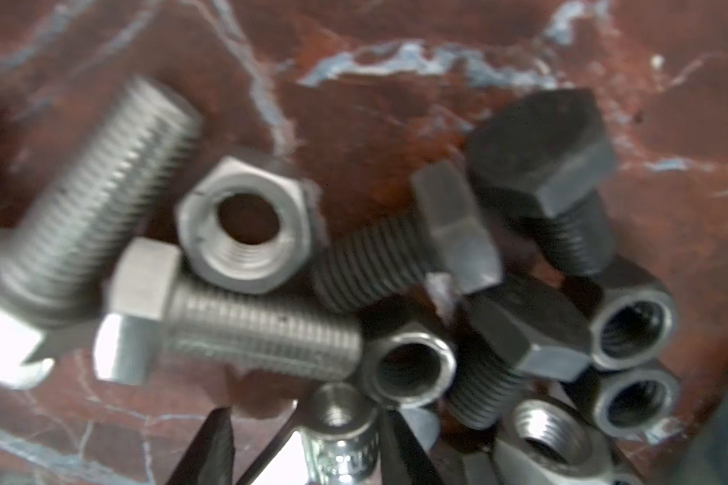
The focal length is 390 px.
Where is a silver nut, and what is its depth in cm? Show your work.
Pixel: (242, 267)
Endpoints: (200, 276), (298, 174)
Size in pixels = √((298 − 200)² + (276 − 174)²) = 141 px
Actual size ≈ 2.6 cm
Distance from the camera = focal length × actual size ÷ size in pixels = 390 × 2.6 ÷ 141 = 7.2 cm
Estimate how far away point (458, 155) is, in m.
0.08
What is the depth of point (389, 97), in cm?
7.6
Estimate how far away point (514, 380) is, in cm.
8.4
